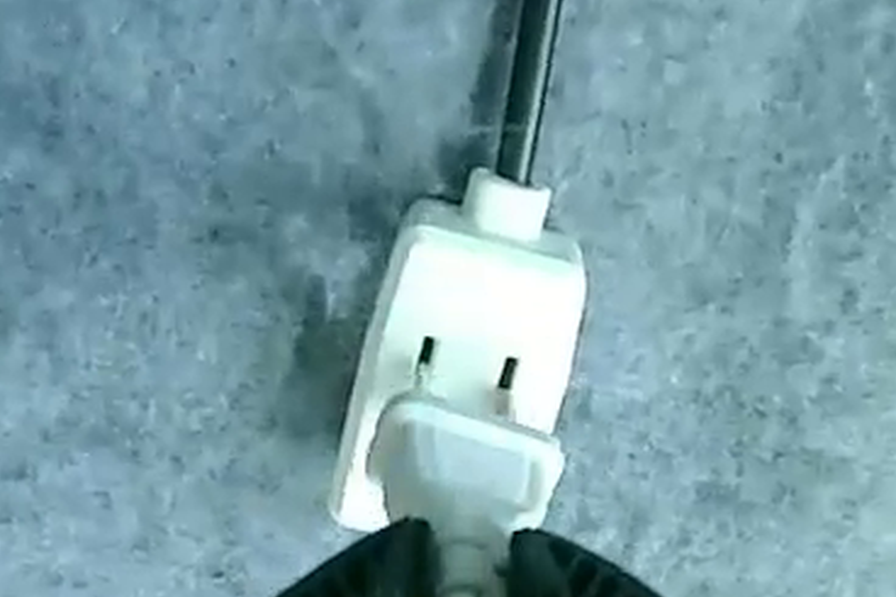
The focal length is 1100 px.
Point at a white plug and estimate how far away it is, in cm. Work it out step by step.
Location: (485, 288)
Edge pixels: (366, 336), (566, 386)
Apparent span = √((566 − 366)² + (386 − 336)²) = 206 px
Actual span ≈ 3.0 cm
Distance = focal length × actual span / apparent span = 1100 × 3.0 / 206 = 16.0 cm
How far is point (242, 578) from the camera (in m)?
0.19
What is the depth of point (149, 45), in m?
0.15
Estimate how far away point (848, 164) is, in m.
0.16
